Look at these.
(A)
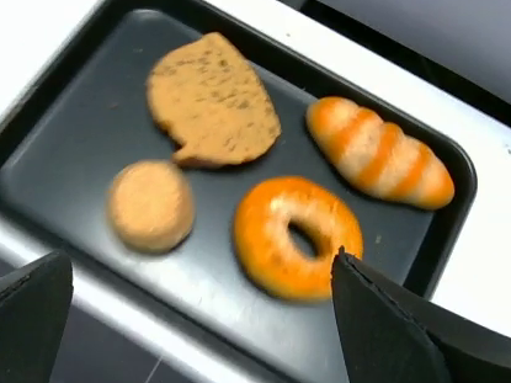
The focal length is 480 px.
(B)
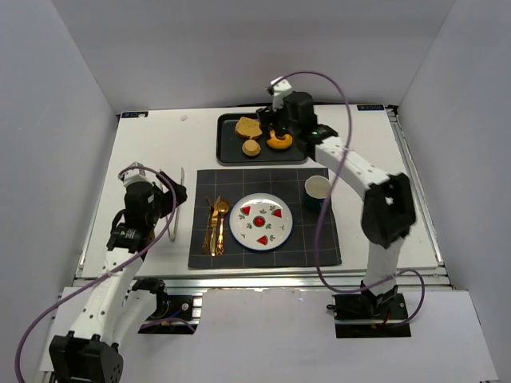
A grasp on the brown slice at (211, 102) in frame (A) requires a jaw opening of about 0.088 m.
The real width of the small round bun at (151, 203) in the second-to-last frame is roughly 0.062 m.
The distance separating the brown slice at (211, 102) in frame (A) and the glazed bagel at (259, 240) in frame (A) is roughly 0.119 m.
